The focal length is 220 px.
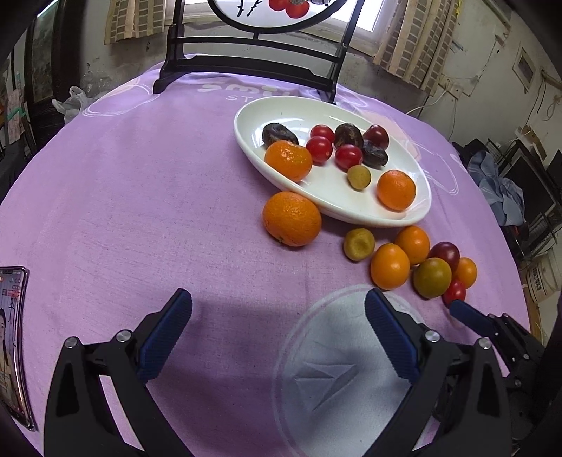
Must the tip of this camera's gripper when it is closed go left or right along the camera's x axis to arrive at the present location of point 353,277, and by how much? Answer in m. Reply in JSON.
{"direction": "right", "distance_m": 0.062}

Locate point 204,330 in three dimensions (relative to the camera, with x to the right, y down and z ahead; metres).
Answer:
(-0.047, 0.063, 0.121)

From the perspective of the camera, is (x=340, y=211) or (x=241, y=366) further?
(x=340, y=211)

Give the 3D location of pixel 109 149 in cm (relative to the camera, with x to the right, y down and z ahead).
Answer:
(-20.2, -9.9, 18.8)

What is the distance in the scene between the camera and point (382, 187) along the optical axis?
204mm

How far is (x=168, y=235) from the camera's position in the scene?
153 mm

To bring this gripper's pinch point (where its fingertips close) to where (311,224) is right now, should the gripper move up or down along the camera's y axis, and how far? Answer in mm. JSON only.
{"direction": "up", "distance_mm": 40}

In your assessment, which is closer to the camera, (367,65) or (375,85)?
(367,65)

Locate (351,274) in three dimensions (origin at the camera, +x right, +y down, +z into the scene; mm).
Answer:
(60, 35, 167)

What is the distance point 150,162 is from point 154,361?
0.644ft

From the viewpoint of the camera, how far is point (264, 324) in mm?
133

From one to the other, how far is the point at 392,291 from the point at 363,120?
0.277 metres

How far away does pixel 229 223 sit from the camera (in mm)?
171

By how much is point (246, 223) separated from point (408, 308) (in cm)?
16.1

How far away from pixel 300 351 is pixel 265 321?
0.032 m

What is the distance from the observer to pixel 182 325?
0.098 m

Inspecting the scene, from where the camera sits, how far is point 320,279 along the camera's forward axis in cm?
15.9

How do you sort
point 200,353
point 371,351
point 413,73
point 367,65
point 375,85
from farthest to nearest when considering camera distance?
point 375,85 → point 367,65 → point 413,73 → point 371,351 → point 200,353

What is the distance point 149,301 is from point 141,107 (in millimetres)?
302

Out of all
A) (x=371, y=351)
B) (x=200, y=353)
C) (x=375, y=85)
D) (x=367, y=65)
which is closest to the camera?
(x=200, y=353)

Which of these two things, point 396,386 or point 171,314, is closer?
point 171,314

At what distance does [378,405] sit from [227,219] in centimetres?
19.0

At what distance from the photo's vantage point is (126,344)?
0.058 metres

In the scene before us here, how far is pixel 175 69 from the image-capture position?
0.326 m

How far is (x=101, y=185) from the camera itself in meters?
0.160

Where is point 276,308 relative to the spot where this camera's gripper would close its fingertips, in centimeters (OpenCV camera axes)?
(-0.1, 1.8, 1.0)

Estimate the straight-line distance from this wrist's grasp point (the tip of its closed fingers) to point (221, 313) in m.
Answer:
0.041
